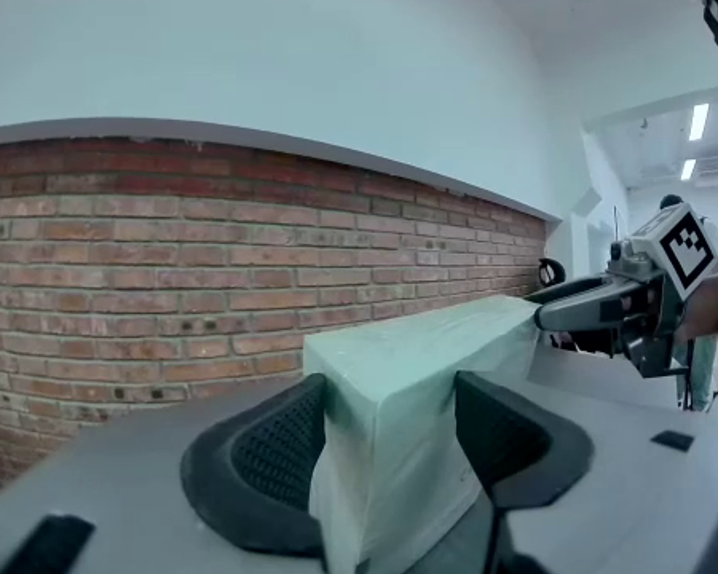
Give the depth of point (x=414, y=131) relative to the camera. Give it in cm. 64.8cm
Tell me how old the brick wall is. The photo can't show how old the wall is.
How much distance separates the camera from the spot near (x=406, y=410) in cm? 8.6cm
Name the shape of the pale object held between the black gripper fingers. A long rectangular block.
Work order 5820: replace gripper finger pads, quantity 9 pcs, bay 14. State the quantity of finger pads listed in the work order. The work order lists 9 pcs of finger pads.
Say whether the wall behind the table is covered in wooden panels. No, it isn't.
